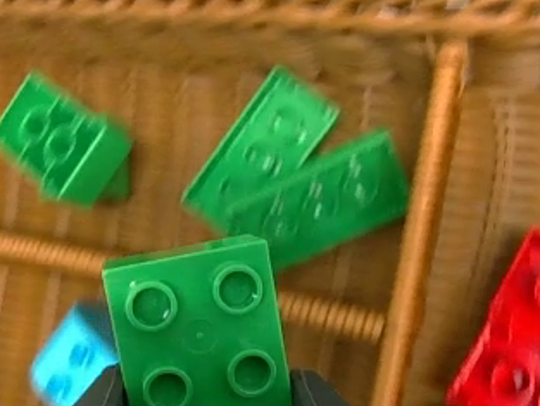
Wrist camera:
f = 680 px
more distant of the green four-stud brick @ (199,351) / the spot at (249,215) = The spot at (249,215).
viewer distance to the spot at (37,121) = 26.6 cm.
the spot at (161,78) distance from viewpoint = 30.1 cm.
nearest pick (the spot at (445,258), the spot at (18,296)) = The spot at (445,258).
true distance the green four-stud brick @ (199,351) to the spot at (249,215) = 13.2 cm.
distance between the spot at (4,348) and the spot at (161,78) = 14.3 cm.
